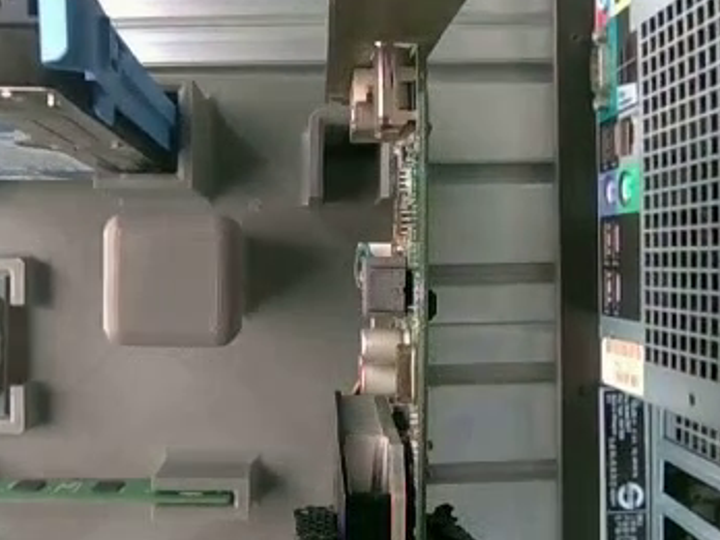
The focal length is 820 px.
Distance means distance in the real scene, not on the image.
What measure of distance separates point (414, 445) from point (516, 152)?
0.211 meters

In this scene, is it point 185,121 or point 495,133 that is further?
point 495,133

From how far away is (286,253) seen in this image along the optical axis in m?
0.317

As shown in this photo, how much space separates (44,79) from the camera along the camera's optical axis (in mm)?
163

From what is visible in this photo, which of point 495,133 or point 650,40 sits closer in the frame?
point 650,40

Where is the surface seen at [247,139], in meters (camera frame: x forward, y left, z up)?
(0.317, 0.044, 0.051)

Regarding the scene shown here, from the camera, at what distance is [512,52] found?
1.070 feet

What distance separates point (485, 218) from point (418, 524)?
20.9 centimetres

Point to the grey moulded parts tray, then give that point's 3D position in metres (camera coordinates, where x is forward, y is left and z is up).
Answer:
(92, 427), at (0.310, 0.104, -0.061)

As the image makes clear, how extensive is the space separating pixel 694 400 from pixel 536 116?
0.134 meters

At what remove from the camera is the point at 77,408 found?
310 millimetres

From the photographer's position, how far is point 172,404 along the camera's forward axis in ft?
1.028

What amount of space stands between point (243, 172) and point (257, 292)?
0.154 feet

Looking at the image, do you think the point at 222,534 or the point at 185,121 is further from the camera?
the point at 222,534

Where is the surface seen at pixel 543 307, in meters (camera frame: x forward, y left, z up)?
(0.327, -0.073, -0.015)

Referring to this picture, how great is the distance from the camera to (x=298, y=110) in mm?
318

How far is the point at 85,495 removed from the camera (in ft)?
0.943

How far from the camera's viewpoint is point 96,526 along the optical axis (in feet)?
1.017
